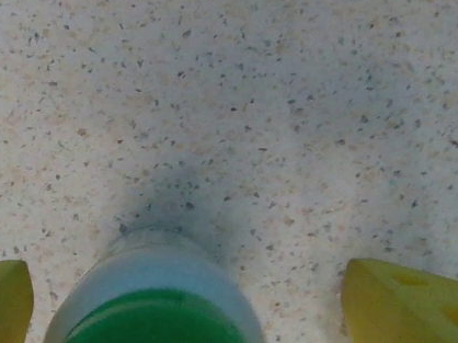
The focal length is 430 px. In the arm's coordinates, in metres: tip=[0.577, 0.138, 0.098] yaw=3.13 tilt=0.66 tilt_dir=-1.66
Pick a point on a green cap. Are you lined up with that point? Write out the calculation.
Green cap: at (151, 341)
Where the gripper would land if it went straight down: (186, 281)
Error right in the picture ≈ -0.007 m
Error up in the picture ≈ -0.007 m
Picture right, in the arm's axes = (cos(yaw), sin(yaw)) = (cos(3.13), sin(3.13)) = (-1.000, 0.012)
Picture up, in the arm's axes = (-sin(yaw), cos(yaw)) = (-0.012, -1.000)
Move = error right × picture right + error up × picture up = -0.007 × (-1.000, 0.012) + (-0.007) × (-0.012, -1.000) = (0.007, 0.007) m
Goal = tip + move = (0.577, 0.138) + (0.007, 0.007) = (0.584, 0.145) m
Distance to move = √(0.007² + 0.007²) = 0.010 m
Lined up (within 0.02 m)? 0.010 < 0.02, so yes
